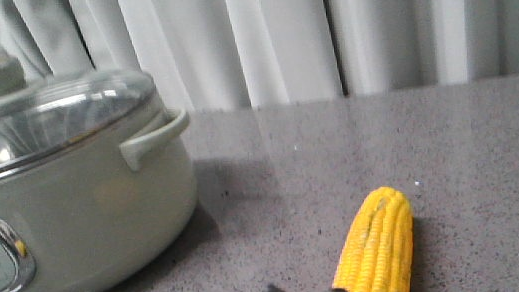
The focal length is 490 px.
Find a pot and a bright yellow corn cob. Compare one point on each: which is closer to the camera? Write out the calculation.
Pot: at (90, 182), depth ≈ 36.8 cm
Bright yellow corn cob: at (374, 269), depth ≈ 30.1 cm
Comparison: 30.1 < 36.8
Closer to the camera: bright yellow corn cob
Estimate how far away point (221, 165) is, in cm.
59.7
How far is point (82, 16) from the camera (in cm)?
80.1
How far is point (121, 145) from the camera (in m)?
0.379
